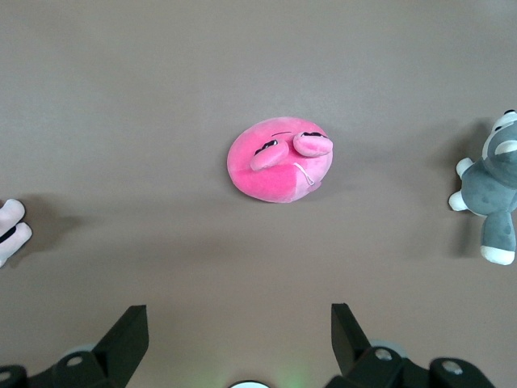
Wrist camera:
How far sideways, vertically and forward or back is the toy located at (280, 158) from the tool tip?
Should be 4.6 cm right, 7.9 cm up and 34.6 cm forward.
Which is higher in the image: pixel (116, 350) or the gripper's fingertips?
The gripper's fingertips are higher in the image.
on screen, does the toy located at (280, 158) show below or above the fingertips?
The toy located at (280, 158) appears above the fingertips in the frame.
